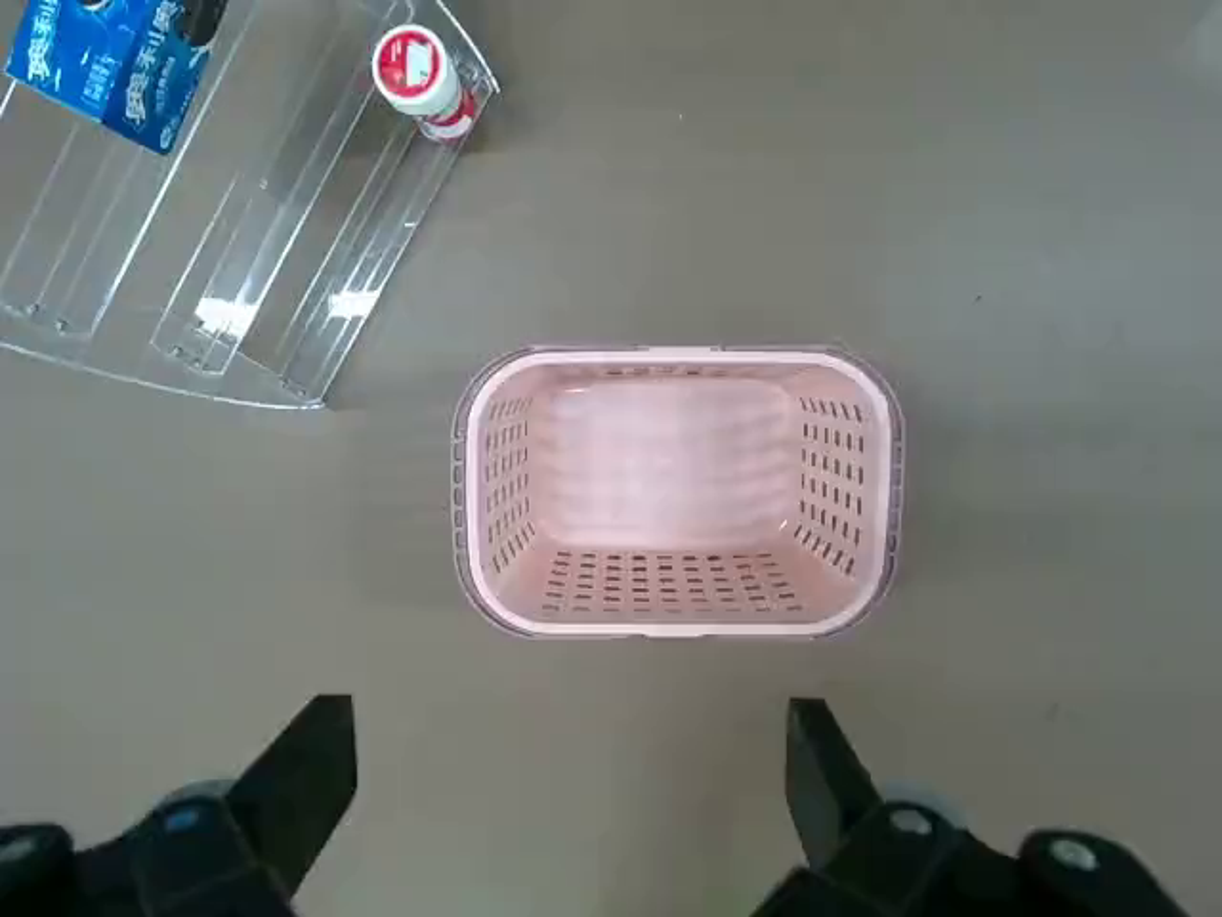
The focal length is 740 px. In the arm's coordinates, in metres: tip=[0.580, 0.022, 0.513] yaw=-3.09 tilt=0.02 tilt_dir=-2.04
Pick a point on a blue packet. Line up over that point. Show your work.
Blue packet: at (125, 62)
Where the gripper would land: (610, 461)
Gap right in the image ~ -0.246 m
Gap up in the image ~ 0.235 m
Image right, in the arm's axes = (cos(yaw), sin(yaw)) = (cos(-3.09), sin(-3.09)) = (-0.999, -0.052)
Image up, in the arm's axes = (-sin(yaw), cos(yaw)) = (0.052, -0.999)
Move = gap right * image right + gap up * image up = -0.246 * (-0.999, -0.052) + 0.235 * (0.052, -0.999) = (0.258, -0.222) m
Target = tip + move = (0.580, 0.022) + (0.258, -0.222) = (0.838, -0.200) m
Length of the move = sqrt(0.258**2 + (-0.222)**2) = 0.340 m
Lined up before moving (within 0.02 m)? 0.340 >= 0.02, so no
